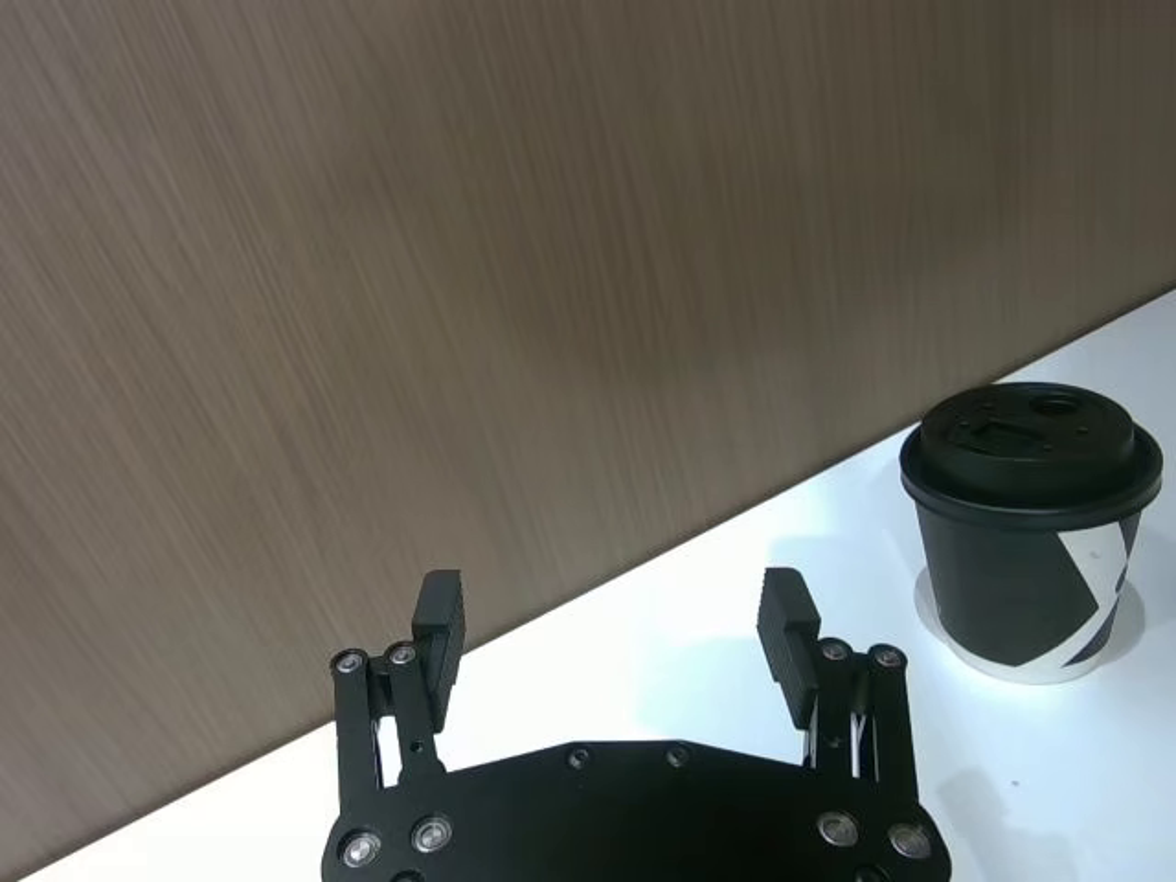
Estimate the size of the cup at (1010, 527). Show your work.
Actual span ≈ 12.5 cm
Edge pixels: (965, 659), (1059, 385)
Span in pixels = √((1059 − 965)² + (659 − 385)²) = 290 px
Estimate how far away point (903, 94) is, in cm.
43.7
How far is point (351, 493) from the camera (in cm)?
37.0
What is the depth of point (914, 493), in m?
0.286
